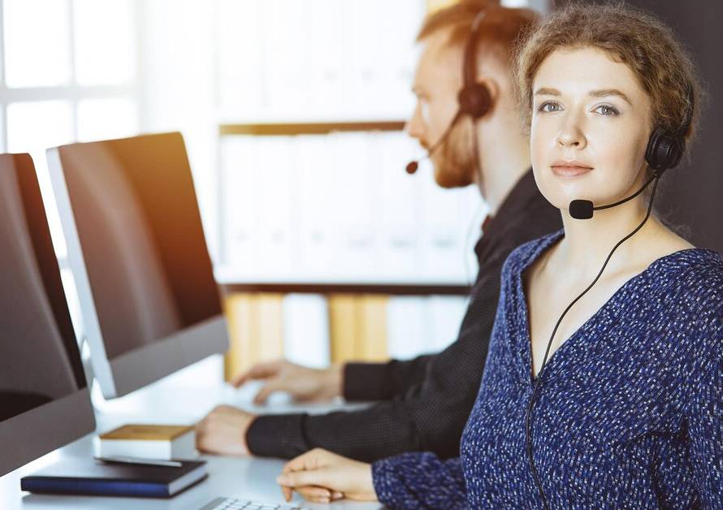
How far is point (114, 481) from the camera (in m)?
2.347
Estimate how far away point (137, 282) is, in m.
2.513
